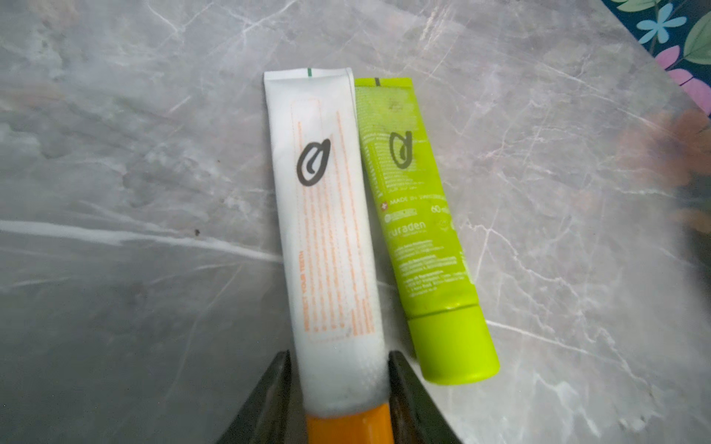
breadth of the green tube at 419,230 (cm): 3.0
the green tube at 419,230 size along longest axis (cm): 13.6
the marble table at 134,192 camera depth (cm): 10.3
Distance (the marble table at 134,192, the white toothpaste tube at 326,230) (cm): 8.2
